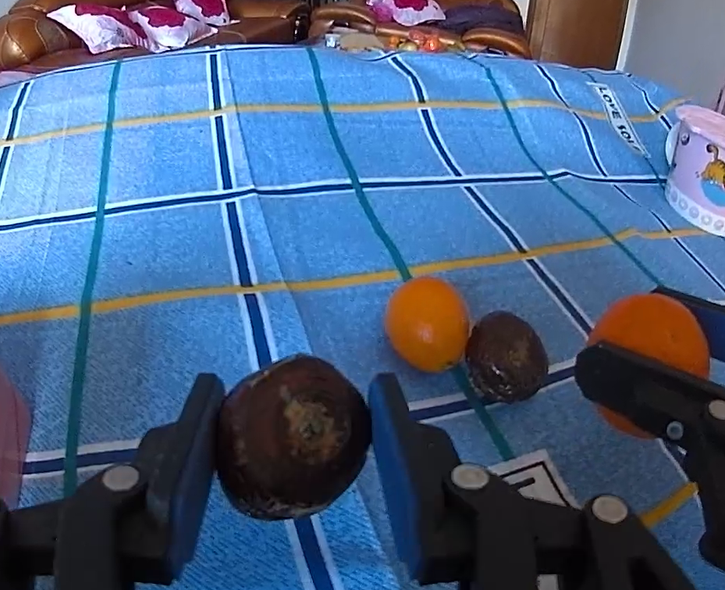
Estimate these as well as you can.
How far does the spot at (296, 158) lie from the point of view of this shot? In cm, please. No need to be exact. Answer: Approximately 29 cm.
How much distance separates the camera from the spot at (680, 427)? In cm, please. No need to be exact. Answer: I'd estimate 10 cm.
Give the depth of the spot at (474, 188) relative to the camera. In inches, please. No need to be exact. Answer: Close to 12 in.
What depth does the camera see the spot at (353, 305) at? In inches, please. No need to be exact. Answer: The spot at (353, 305) sits about 9 in away.
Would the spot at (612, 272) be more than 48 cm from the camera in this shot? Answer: No
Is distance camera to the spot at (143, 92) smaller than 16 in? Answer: Yes
